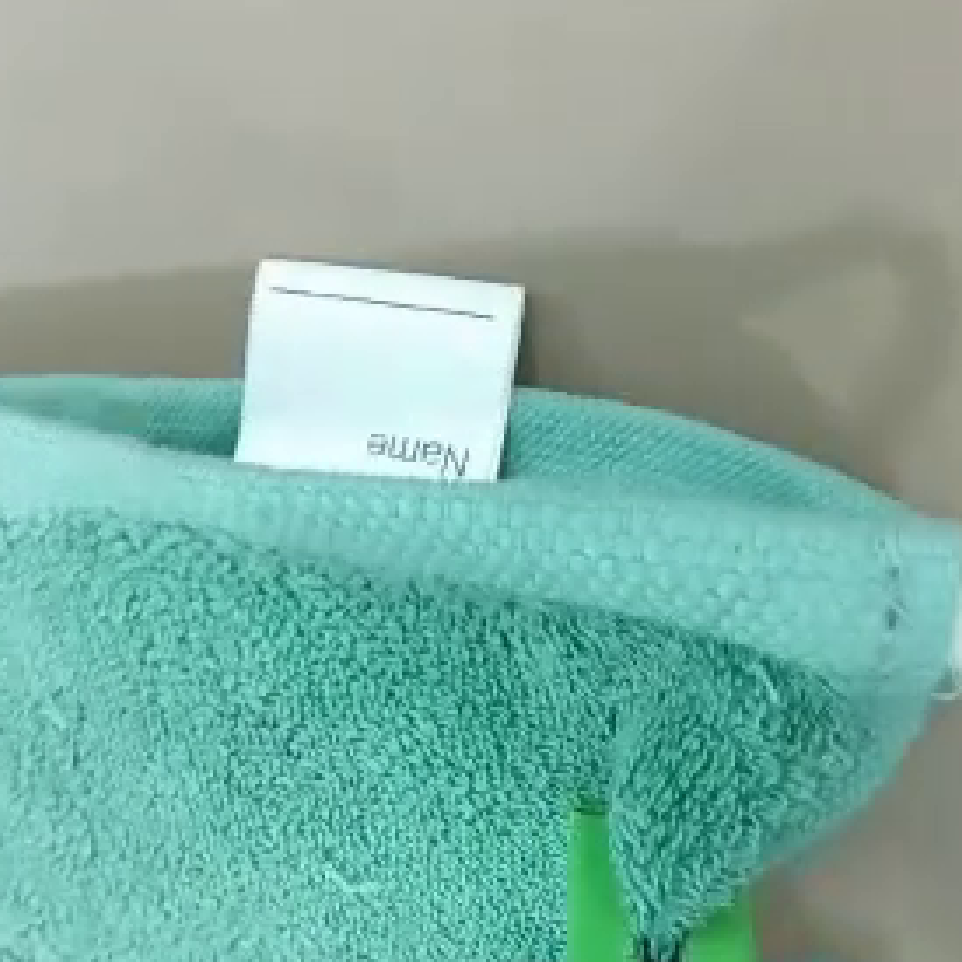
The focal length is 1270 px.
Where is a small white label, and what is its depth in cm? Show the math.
Position in the image: (379, 376)
Endpoints: (370, 473), (390, 275)
Apparent size = √((390 − 370)² + (473 − 275)²) = 199 px
True size ≈ 2.2 cm
Depth = focal length × true size ÷ apparent size = 1270 × 2.2 ÷ 199 = 14.0 cm
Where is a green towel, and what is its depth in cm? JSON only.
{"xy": [12, 771], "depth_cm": 15.8}
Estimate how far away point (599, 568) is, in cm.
12.9
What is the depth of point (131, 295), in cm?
14.5
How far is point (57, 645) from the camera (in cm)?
14.8
